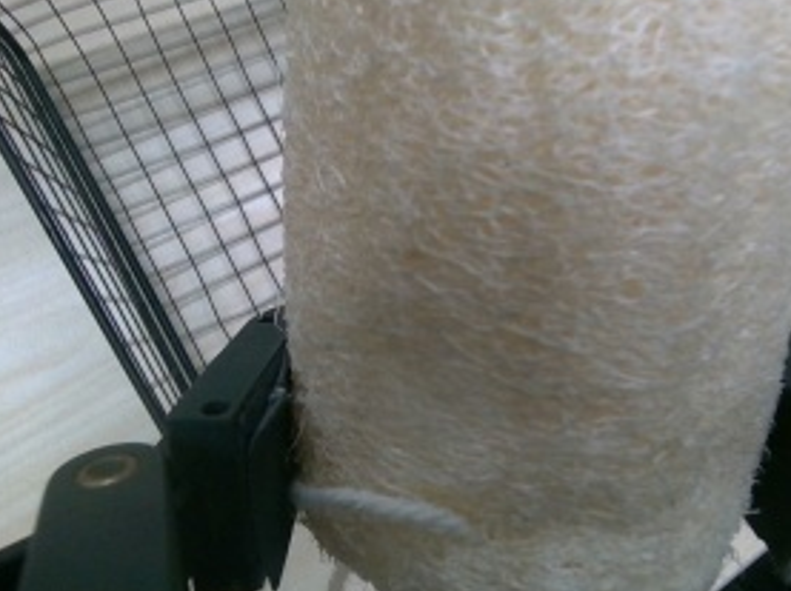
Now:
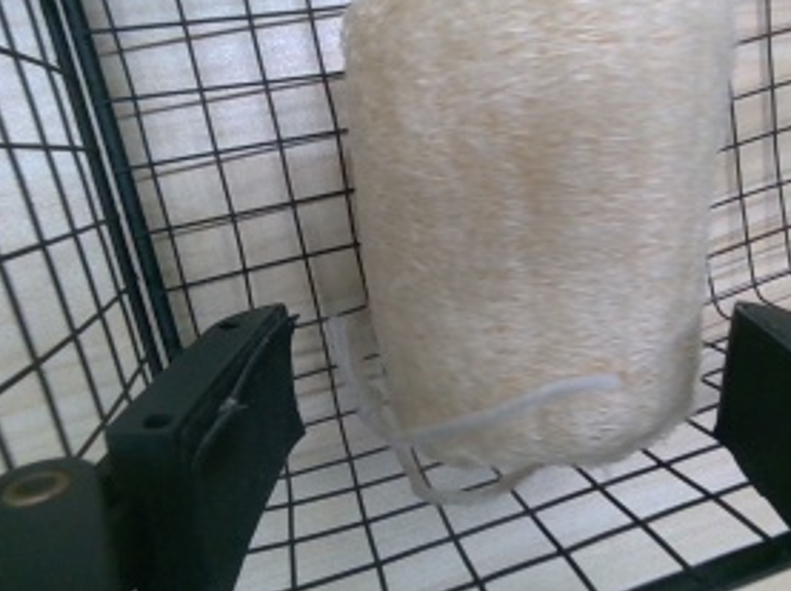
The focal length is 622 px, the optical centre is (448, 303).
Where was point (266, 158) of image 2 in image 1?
[203, 224]
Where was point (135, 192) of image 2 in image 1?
[136, 261]
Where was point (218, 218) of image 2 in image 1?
[185, 263]
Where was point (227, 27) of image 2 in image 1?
[165, 162]
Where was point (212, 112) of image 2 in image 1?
[168, 208]
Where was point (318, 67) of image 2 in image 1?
[219, 169]
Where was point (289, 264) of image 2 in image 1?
[232, 279]
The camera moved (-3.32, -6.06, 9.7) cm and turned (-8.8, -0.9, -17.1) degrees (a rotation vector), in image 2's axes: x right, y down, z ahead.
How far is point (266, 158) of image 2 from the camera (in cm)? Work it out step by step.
Match in image 1: (203, 224)
Lens distortion: small
Corrected for the turn = (203, 224) rotated by (8.8, 0.9, 17.1) degrees = (254, 56)
Disparity in y = 56 - 158 = -102 px
Pixels from centre = 56 - 303 = -247 px
Depth = (focal length × move down - pixels from centre × move ahead) / disparity = (622 × (-6.06) - (-247) × 9.7) / (-102) = (-3769.32 - (-2395.9)) / (-102) = -1373.42 / (-102) = 13.5 cm
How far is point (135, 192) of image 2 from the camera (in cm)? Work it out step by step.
Match in image 1: (136, 261)
Lens distortion: small
Corrected for the turn = (136, 261) rotated by (8.8, 0.9, 17.1) degrees = (179, 73)
Disparity in y = 73 - 192 = -119 px
Pixels from centre = 73 - 303 = -230 px
Depth = (focal length × move down - pixels from centre × move ahead) / disparity = (622 × (-6.06) - (-230) × 9.7) / (-119) = (-3769.32 - (-2231)) / (-119) = -1538.32 / (-119) = 12.9 cm
